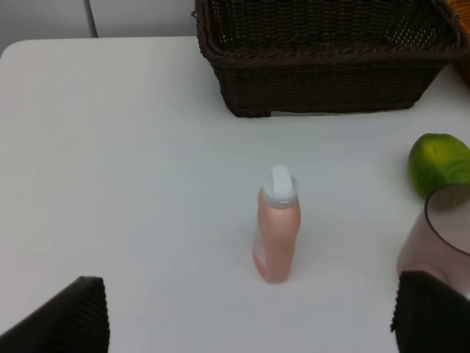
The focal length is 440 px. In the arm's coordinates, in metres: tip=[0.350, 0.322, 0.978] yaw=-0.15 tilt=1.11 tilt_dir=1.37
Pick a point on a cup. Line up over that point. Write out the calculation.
Cup: pixel (437, 235)
Going straight down, the gripper lands: below the picture
Offset right in the picture ≈ 0.159 m
Offset up in the picture ≈ 0.122 m
Picture right, in the arm's axes = (cos(yaw), sin(yaw)) = (cos(-0.15), sin(-0.15)) = (0.989, -0.149)
Picture up, in the arm's axes = (-sin(yaw), cos(yaw)) = (0.149, 0.989)
Move = offset right × picture right + offset up × picture up = 0.159 × (0.989, -0.149) + 0.122 × (0.149, 0.989) = (0.175, 0.097) m
New position = tip + move = (0.350, 0.322) + (0.175, 0.097) = (0.525, 0.419) m
Length of the move = √(0.175² + 0.097²) = 0.200 m
Lined up before the move (within 0.02 m)? 0.200 ≥ 0.02, so no
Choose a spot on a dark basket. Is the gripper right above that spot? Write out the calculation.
Dark basket: pixel (323, 88)
Going straight down, the gripper lands: below the picture
Offset right in the picture ≈ 0.113 m
Offset up in the picture ≈ 0.339 m
Picture right, in the arm's axes = (cos(yaw), sin(yaw)) = (cos(-0.15), sin(-0.15)) = (0.989, -0.149)
Picture up, in the arm's axes = (-sin(yaw), cos(yaw)) = (0.149, 0.989)
Move = offset right × picture right + offset up × picture up = 0.113 × (0.989, -0.149) + 0.339 × (0.149, 0.989) = (0.162, 0.318) m
New position = tip + move = (0.350, 0.322) + (0.162, 0.318) = (0.512, 0.640) m
Length of the move = √(0.162² + 0.318²) = 0.357 m
Lined up (within 0.02 m)? 0.357 ≥ 0.02, so no
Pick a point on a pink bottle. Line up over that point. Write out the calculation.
Pink bottle: pixel (279, 231)
Going straight down, the gripper lands: below the picture
Offset right in the picture ≈ 0.046 m
Offset up in the picture ≈ 0.132 m
Picture right, in the arm's axes = (cos(yaw), sin(yaw)) = (cos(-0.15), sin(-0.15)) = (0.989, -0.149)
Picture up, in the arm's axes = (-sin(yaw), cos(yaw)) = (0.149, 0.989)
Move = offset right × picture right + offset up × picture up = 0.046 × (0.989, -0.149) + 0.132 × (0.149, 0.989) = (0.065, 0.124) m
New position = tip + move = (0.350, 0.322) + (0.065, 0.124) = (0.415, 0.446) m
Length of the move = √(0.065² + 0.124²) = 0.140 m
Lined up before the move (within 0.02 m)? 0.140 ≥ 0.02, so no
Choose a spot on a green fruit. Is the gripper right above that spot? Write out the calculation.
Green fruit: pixel (440, 163)
Going straight down, the gripper lands: below the picture
Offset right in the picture ≈ 0.213 m
Offset up in the picture ≈ 0.232 m
Picture right, in the arm's axes = (cos(yaw), sin(yaw)) = (cos(-0.15), sin(-0.15)) = (0.989, -0.149)
Picture up, in the arm's axes = (-sin(yaw), cos(yaw)) = (0.149, 0.989)
Move = offset right × picture right + offset up × picture up = 0.213 × (0.989, -0.149) + 0.232 × (0.149, 0.989) = (0.245, 0.198) m
New position = tip + move = (0.350, 0.322) + (0.245, 0.198) = (0.595, 0.520) m
Length of the move = √(0.245² + 0.198²) = 0.315 m
Lined up (within 0.02 m)? 0.315 ≥ 0.02, so no
